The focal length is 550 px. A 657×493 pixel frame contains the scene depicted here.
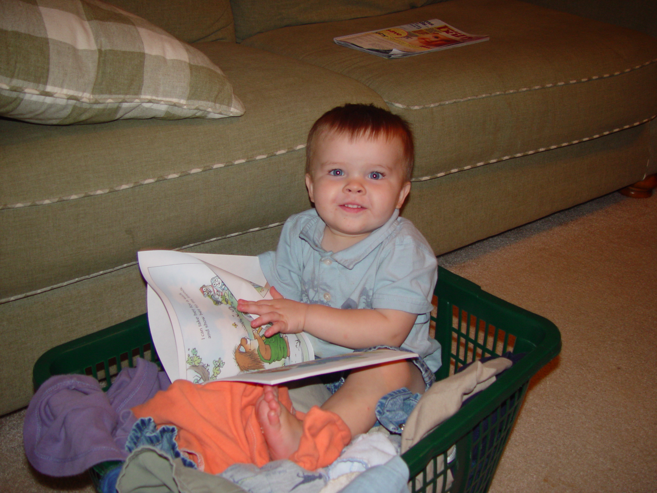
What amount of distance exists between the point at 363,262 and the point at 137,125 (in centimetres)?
40

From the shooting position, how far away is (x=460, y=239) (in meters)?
1.23

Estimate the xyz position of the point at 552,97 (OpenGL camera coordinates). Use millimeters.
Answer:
(479, 319, -1173)

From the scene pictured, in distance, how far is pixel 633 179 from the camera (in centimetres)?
154

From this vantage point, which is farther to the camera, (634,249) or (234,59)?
(634,249)

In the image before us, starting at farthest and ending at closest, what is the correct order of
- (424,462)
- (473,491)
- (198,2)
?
(198,2)
(473,491)
(424,462)

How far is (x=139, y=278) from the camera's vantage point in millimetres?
859

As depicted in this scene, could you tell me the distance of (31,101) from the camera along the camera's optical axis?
702 millimetres

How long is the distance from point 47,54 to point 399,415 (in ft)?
2.11

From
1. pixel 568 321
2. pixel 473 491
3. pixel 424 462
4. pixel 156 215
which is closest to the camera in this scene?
pixel 424 462

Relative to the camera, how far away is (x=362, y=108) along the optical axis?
81cm

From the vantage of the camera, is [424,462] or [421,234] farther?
[421,234]

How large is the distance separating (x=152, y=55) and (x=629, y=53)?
3.69ft

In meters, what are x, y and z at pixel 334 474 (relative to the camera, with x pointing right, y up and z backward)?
(0.01, -0.24, -0.58)

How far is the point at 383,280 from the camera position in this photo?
777mm

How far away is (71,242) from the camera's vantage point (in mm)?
742

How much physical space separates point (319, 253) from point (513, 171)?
61 cm

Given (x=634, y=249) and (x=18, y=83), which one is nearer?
(x=18, y=83)

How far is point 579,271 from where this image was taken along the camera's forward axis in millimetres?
1258

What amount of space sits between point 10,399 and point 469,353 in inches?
31.9

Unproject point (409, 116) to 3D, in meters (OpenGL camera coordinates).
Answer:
(0.15, 0.24, -1.02)

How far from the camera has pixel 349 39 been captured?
129 centimetres

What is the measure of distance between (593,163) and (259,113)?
3.10 ft
